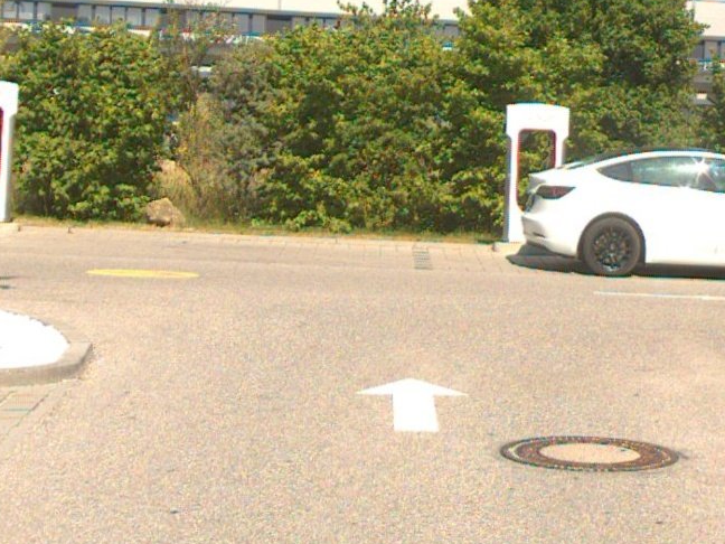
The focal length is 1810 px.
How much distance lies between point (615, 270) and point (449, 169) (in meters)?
5.47

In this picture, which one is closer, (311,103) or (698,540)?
(698,540)

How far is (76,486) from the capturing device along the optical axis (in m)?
7.28

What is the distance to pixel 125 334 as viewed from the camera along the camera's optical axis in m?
11.5

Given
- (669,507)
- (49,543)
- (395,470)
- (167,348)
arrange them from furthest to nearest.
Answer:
(167,348), (395,470), (669,507), (49,543)

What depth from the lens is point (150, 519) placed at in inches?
265

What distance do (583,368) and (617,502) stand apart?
334 centimetres

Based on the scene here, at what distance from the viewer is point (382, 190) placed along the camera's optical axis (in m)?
25.2

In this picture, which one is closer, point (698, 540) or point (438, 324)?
point (698, 540)

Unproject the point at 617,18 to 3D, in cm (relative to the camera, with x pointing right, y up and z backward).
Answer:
(388, 369, -2727)

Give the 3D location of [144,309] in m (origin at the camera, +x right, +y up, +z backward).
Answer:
(-1.51, -0.24, -12.67)

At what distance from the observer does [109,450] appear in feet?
25.9

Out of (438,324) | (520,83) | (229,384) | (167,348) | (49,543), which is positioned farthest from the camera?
(520,83)

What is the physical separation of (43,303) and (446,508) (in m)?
6.39

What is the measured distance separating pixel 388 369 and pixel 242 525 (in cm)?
354

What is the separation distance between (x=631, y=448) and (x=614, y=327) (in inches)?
189

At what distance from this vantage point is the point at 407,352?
10.9 metres

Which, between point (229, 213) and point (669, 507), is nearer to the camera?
point (669, 507)

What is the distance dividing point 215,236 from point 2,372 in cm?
1382

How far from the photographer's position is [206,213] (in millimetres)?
25970

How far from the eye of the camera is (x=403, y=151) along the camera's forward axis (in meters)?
25.2

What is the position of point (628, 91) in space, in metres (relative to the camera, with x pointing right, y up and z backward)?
(4.09, 2.65, -27.58)

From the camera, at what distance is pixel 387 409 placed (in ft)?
29.3
